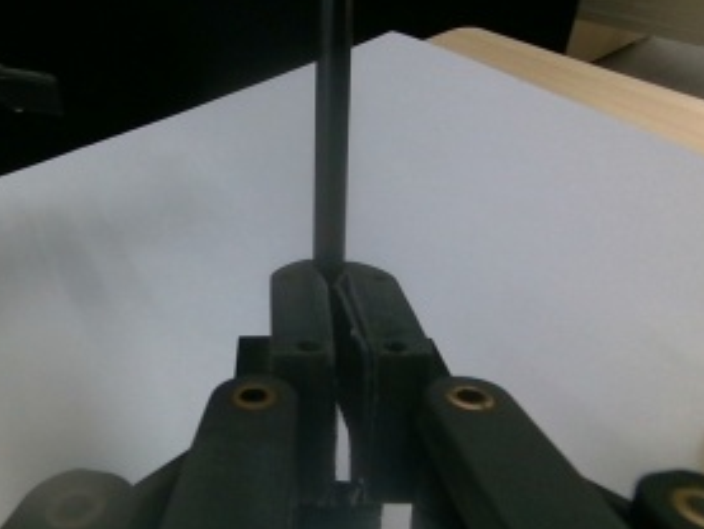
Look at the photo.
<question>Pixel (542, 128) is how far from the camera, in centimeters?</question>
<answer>about 44.3 cm</answer>
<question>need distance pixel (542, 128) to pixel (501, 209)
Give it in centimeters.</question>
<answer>about 10.8 cm</answer>
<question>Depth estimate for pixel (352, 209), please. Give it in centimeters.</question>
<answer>about 39.0 cm</answer>
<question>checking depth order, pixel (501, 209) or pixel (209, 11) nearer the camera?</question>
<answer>pixel (501, 209)</answer>
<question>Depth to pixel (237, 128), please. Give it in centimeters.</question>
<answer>about 50.1 cm</answer>
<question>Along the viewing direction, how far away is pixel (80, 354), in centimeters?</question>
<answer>about 30.9 cm</answer>
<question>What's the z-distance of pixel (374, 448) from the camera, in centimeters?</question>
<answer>about 7.9 cm</answer>
